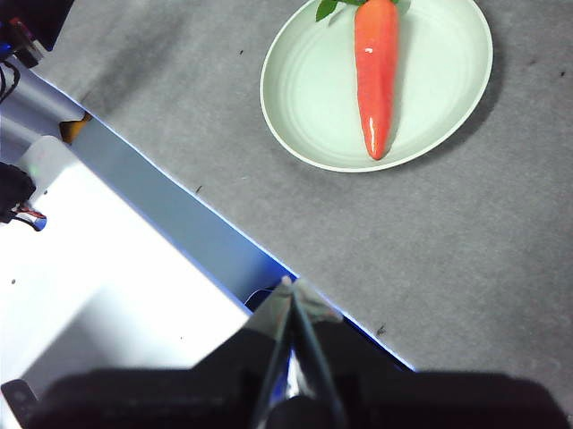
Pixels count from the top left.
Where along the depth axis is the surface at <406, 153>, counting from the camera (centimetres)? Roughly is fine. About 33 cm.
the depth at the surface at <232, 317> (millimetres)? About 347 mm.
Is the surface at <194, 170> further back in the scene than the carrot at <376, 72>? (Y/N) Y.
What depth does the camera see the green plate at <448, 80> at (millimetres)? About 345 mm.
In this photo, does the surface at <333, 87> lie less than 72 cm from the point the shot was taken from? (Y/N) Y.
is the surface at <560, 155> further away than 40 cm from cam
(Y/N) N.
